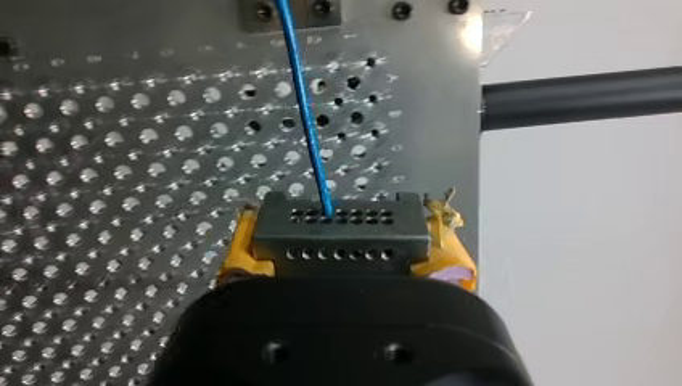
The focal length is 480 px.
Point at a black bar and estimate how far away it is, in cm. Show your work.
Location: (632, 92)
Opposite edges: (580, 75), (584, 119)
Apparent size = √((584 - 580)² + (119 - 75)²) = 44 px
Physical size ≈ 3.3 cm
Distance = focal length · physical size / apparent size = 480 · 3.3 / 44 = 36.0 cm
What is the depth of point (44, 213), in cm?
31.6
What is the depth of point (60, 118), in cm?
29.3
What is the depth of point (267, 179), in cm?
31.5
